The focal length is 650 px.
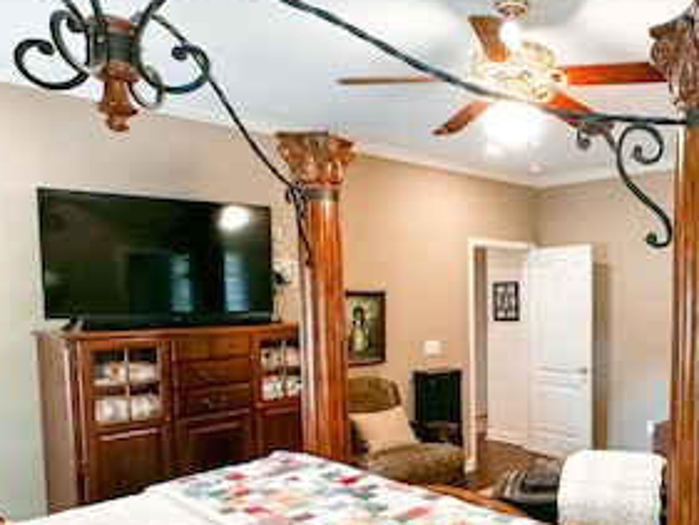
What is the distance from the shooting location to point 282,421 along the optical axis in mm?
4183

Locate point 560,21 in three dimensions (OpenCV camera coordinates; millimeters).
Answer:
(889, -989, 2673)

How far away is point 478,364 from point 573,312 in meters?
1.80

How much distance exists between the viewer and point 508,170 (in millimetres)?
5853

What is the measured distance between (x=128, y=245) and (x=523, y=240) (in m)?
3.53

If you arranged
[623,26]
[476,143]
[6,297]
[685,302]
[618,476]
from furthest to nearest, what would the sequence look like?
[476,143]
[6,297]
[623,26]
[618,476]
[685,302]

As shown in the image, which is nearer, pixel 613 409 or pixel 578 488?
pixel 578 488

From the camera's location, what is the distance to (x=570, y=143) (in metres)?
4.70

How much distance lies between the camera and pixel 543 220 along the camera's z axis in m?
6.27

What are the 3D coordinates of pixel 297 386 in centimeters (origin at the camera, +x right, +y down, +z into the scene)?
(-28, 80, 427)

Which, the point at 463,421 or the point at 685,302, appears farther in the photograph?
the point at 463,421

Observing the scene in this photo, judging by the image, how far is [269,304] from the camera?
173 inches

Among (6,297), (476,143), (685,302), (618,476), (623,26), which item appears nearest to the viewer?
(685,302)

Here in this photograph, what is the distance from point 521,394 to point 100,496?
4244 millimetres

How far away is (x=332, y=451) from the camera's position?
10.2ft

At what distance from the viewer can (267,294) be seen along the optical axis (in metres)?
4.43

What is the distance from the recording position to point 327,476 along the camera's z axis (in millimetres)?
2556

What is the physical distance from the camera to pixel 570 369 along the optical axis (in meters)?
5.56

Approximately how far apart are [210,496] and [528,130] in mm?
2021

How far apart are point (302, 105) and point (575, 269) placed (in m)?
2.78

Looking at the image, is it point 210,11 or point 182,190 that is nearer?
point 210,11

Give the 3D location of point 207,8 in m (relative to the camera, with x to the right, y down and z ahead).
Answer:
(-0.50, -0.99, 3.01)

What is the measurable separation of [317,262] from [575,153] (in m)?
2.93
